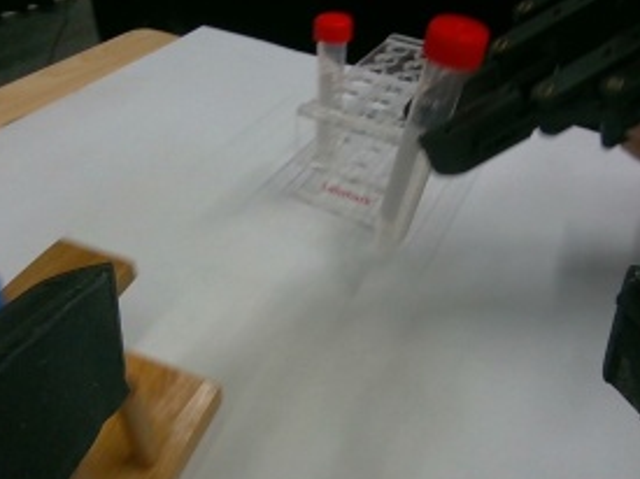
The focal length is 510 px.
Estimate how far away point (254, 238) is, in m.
0.340
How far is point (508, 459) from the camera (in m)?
0.240
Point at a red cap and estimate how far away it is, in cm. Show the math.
Pixel: (459, 36)
Edge pixels: (426, 34), (485, 48)
Apparent size = √((485 − 426)² + (48 − 34)²) = 61 px
True size ≈ 2.0 cm
Distance from the camera = focal length × true size / apparent size = 510 × 2.0 / 61 = 16.7 cm
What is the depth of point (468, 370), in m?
0.276
